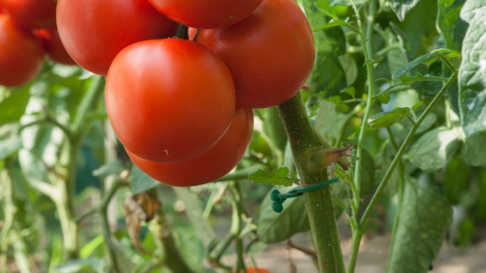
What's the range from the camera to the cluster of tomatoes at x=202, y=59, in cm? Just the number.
53.0
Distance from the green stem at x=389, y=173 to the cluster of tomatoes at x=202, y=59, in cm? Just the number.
13.0
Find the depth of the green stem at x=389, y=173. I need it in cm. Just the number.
57.6
